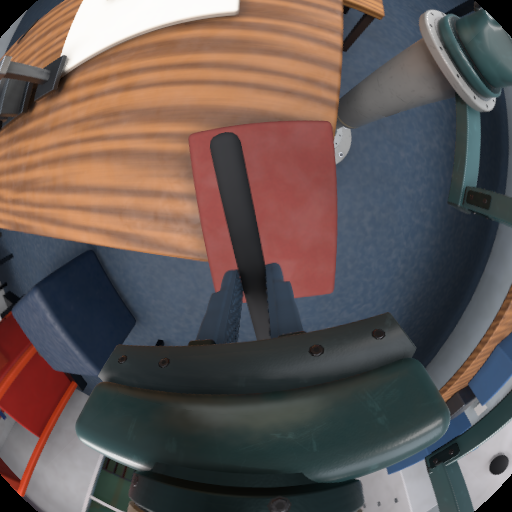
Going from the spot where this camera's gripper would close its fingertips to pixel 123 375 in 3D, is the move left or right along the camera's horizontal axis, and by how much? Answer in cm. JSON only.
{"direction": "left", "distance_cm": 4.6}

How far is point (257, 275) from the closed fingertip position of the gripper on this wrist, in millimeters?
12

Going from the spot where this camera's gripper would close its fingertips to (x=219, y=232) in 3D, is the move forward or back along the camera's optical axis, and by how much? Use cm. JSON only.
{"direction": "forward", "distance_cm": 15.8}

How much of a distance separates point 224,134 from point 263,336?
15.5 cm

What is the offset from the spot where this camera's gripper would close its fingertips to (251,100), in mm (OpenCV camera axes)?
(-6, -265, 106)

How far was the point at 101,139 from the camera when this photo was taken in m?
0.27

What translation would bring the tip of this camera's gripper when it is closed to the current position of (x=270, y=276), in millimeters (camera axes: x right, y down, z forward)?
(11, -4, -23)

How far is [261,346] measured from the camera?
6.0 centimetres

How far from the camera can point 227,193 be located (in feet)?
0.39

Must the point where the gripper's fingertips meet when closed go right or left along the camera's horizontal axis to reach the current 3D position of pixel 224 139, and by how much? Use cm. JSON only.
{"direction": "left", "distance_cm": 1.7}

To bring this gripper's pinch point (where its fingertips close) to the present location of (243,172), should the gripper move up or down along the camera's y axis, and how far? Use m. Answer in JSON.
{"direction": "up", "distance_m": 0.068}

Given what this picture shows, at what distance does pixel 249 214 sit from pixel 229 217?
0.042 feet

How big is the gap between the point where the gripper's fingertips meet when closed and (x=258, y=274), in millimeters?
12

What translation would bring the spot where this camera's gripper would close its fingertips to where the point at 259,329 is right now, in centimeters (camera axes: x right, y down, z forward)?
(0.4, 4.4, 0.9)

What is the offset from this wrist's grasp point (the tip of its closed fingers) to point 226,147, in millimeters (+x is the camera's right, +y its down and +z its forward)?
(-16, -81, -44)

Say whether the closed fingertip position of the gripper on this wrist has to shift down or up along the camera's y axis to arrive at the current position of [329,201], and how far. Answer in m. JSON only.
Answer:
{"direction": "up", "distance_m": 0.100}

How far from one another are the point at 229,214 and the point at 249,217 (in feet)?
0.04

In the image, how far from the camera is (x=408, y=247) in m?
1.14

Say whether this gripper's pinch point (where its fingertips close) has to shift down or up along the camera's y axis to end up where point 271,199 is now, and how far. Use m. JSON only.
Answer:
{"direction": "up", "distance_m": 0.100}

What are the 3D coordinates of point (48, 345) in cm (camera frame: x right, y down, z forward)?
(-145.6, 62.8, 77.8)
